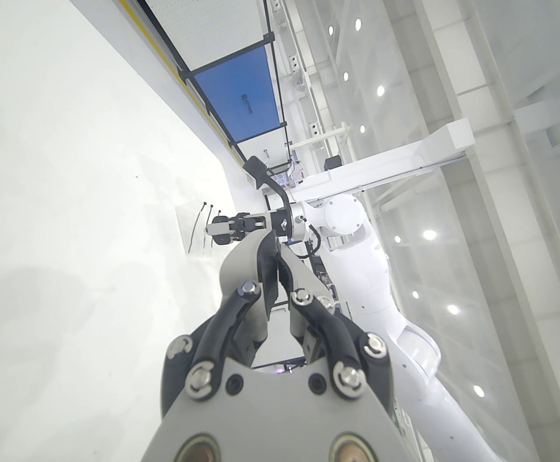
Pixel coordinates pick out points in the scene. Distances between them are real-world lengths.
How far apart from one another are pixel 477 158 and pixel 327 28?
15.116 feet

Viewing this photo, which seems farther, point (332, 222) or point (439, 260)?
point (439, 260)

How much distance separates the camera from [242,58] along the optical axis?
70.11 inches

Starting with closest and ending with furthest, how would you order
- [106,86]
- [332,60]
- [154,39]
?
[106,86] < [154,39] < [332,60]

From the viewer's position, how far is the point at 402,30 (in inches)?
107.52

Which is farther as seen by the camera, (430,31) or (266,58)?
(430,31)

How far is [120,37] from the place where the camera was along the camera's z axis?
1103 millimetres

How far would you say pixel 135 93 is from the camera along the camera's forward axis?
0.311 m

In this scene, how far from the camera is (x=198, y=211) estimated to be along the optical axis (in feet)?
1.415

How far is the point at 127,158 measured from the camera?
267 millimetres

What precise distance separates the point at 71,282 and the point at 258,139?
10.715 feet

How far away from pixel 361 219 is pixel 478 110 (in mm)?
3244

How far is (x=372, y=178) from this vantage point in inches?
120.63

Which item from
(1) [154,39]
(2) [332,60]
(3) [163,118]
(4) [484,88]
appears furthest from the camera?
(2) [332,60]

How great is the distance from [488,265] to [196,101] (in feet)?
13.644

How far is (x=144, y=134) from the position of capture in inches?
12.31

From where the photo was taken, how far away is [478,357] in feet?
9.964

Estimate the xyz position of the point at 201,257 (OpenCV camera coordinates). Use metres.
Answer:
(-0.150, 0.027, 0.392)

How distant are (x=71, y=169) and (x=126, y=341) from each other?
0.593ft

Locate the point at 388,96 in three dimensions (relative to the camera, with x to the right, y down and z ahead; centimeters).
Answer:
(191.4, -253.8, 334.3)

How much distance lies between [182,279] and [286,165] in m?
3.943

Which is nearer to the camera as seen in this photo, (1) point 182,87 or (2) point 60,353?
(2) point 60,353

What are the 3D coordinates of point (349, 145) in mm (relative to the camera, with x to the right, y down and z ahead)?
(1815, -2460, 4902)
